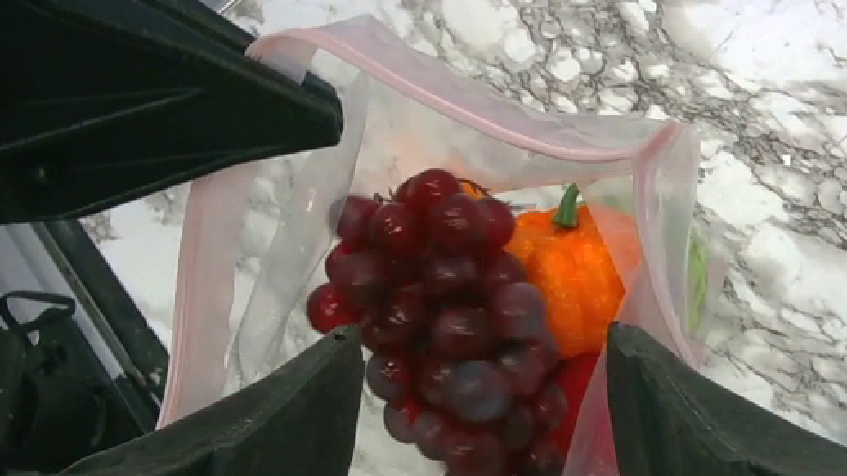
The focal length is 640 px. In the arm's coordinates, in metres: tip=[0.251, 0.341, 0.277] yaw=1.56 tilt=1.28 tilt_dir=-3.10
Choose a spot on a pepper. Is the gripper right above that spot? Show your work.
Pepper: pixel (561, 251)
Going straight down, the gripper lands at: (550, 412)
Gap right in the image ≈ 0.006 m
Gap up in the image ≈ 0.066 m
Image right, in the arm's axes = (cos(yaw), sin(yaw)) = (cos(1.56), sin(1.56)) = (0.011, 1.000)
Image up, in the arm's axes = (-sin(yaw), cos(yaw)) = (-1.000, 0.011)
Move = gap right × image right + gap up × image up = 0.006 × (0.011, 1.000) + 0.066 × (-1.000, 0.011) = (-0.066, 0.007) m
Target = tip + move = (0.251, 0.341) + (-0.066, 0.007) = (0.185, 0.348) m
Length of the move = √((-0.066)² + 0.007²) = 0.066 m
Lined up (within 0.02 m)? 0.066 ≥ 0.02, so no
